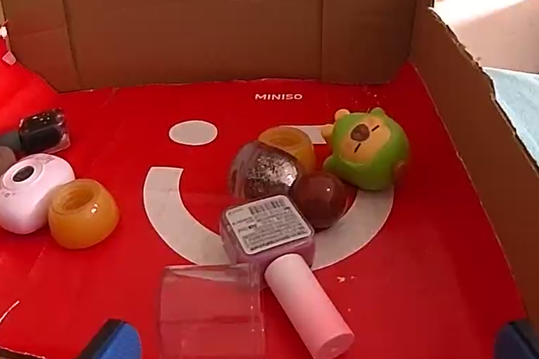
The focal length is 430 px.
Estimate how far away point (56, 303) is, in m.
0.159
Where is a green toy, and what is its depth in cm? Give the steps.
Location: (367, 157)
Edge pixels: (364, 112), (367, 189)
Size in pixels = sqrt((367 - 364)**2 + (189 - 112)**2) = 77 px
Real size ~ 4.0 cm
Depth = focal length * real size / size in pixels = 430 * 4.0 / 77 = 22.3 cm
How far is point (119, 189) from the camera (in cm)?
22.1
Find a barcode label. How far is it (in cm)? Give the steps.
Location: (266, 224)
Edge pixels: (234, 233), (298, 213)
Size in pixels = sqrt((298 - 234)**2 + (233 - 213)**2) = 67 px
Real size ~ 2.9 cm
Depth = focal length * real size / size in pixels = 430 * 2.9 / 67 = 18.6 cm
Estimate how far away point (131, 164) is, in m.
0.239
